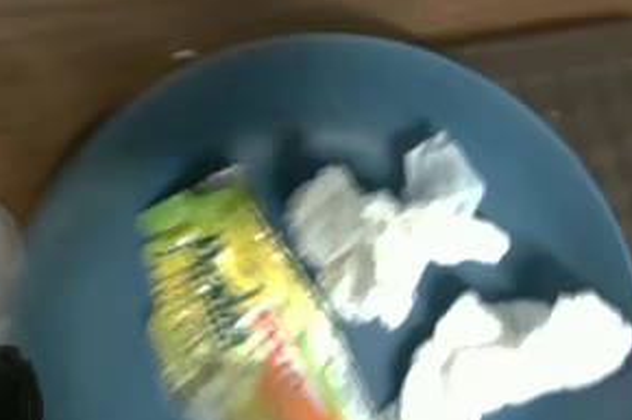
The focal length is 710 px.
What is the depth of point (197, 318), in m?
0.245
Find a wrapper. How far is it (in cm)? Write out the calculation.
Pixel: (266, 349)
Opposite edges: (186, 411), (333, 320)
Apparent size = sqrt((333 - 186)**2 + (411 - 320)**2) = 173 px
Real size ~ 5.6 cm
Depth = focal length * real size / apparent size = 710 * 5.6 / 173 = 23.0 cm
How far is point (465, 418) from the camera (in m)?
0.237
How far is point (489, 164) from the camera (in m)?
0.265
